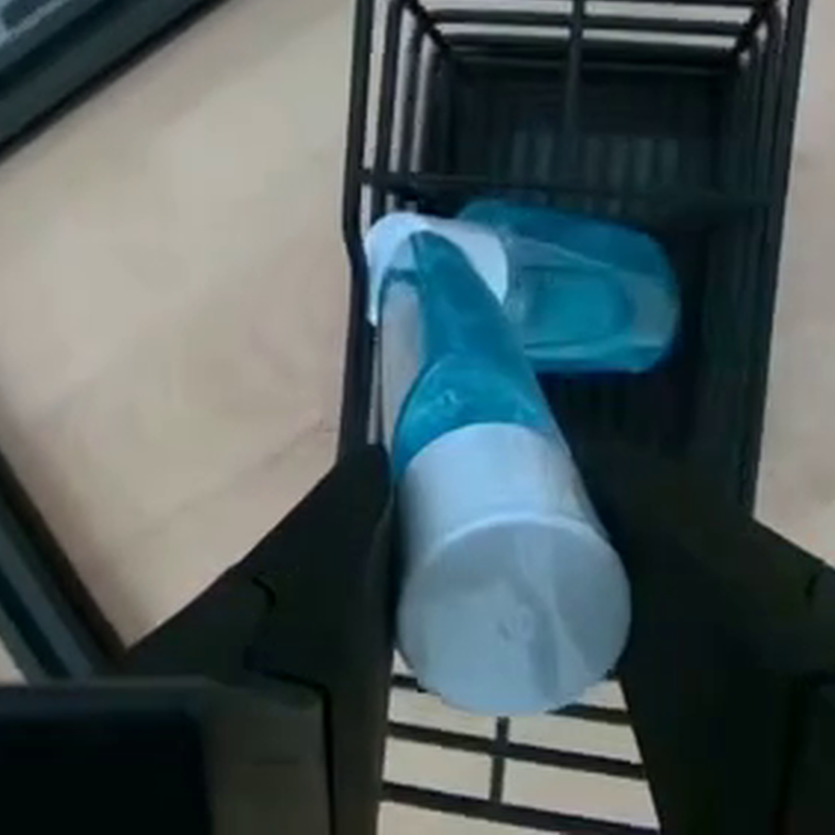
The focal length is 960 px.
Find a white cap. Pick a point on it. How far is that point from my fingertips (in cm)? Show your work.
Where the fingertips would meet: at (490, 479), depth ≈ 11.0 cm
White cap: at (516, 587), depth ≈ 8.3 cm
Ahead = object depth - fingertip depth = 8.3 - 11.0 = -2.7 cm
Right of the fingertips ≈ 0.0 cm
Down from the fingertips ≈ 0.5 cm
Distance = sqrt(ahead^2 + right^2 + down^2) = sqrt((-2.7)^2 + 0.0^2 + 0.5^2) = 2.7 cm
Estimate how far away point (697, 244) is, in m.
0.242
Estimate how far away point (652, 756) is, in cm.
8.5
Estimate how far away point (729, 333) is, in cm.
22.5
